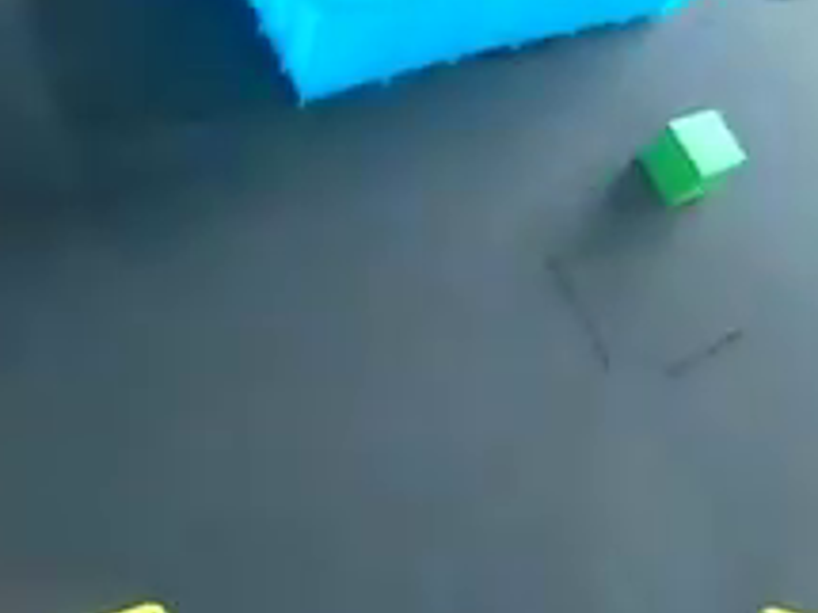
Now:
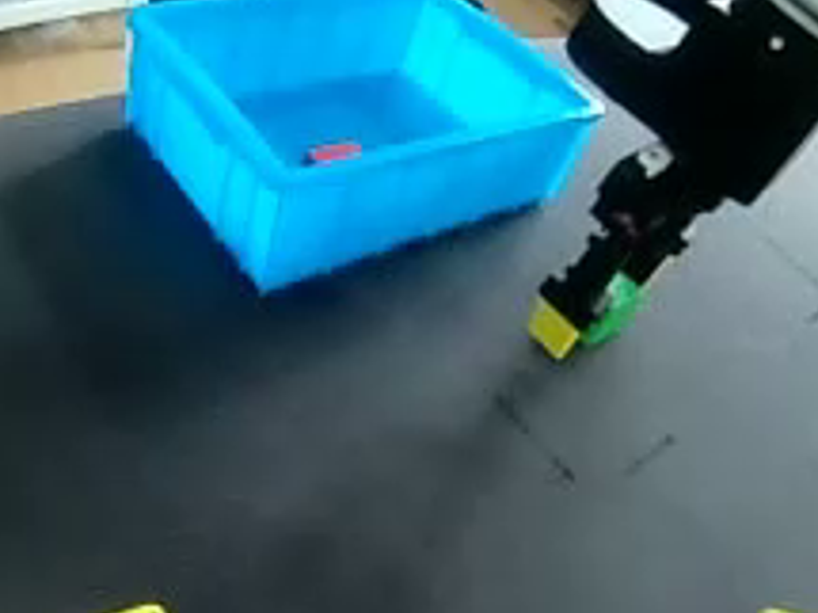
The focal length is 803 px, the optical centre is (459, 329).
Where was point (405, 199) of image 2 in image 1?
[487, 13]
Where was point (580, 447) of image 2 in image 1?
[629, 333]
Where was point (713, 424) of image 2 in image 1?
[786, 325]
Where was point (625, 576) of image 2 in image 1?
[641, 494]
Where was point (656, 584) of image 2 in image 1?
[672, 507]
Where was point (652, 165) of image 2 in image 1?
moved
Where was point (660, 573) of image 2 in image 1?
[680, 494]
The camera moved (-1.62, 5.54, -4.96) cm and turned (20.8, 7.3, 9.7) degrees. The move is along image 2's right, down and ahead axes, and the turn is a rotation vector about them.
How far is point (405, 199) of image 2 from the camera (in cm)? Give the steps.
Match in image 1: (487, 13)
Lens distortion: too large to triangulate
Depth by eye ~ 39.0 cm
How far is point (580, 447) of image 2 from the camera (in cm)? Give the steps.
Match in image 1: (629, 333)
Lens distortion: small
Without the rotation = (629, 333) rotated by (-20.8, -7.3, -9.7) degrees = (555, 612)
Shift in y = 612 - 447 = 165 px
Pixels from centre = 612 - 329 = 283 px
Depth = (focal length * move down - pixels from centre * move ahead) / shift = (803 * 5.54 - 283 * (-4.96)) / 165 = (4448.62 - (-1403.68)) / 165 = 5852.3 / 165 = 35.5 cm
